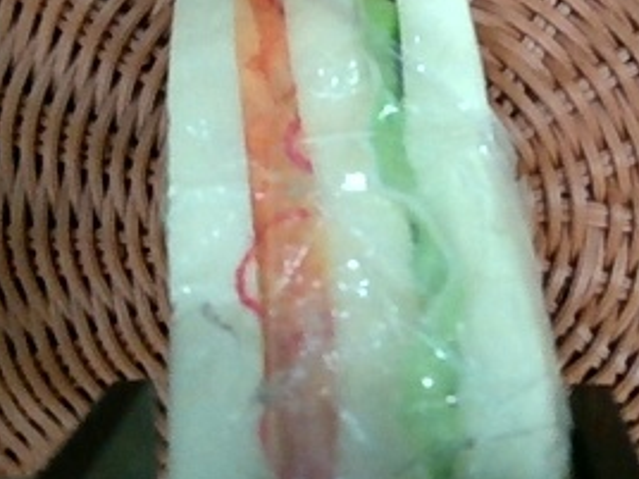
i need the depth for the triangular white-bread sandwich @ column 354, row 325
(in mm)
140 millimetres
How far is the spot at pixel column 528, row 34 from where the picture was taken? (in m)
0.19 metres
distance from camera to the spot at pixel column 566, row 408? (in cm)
14 centimetres
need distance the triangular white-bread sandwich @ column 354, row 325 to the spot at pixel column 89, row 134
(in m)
0.09 metres
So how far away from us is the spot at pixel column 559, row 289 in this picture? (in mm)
199 millimetres
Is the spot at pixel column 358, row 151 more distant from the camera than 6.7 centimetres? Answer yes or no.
Yes
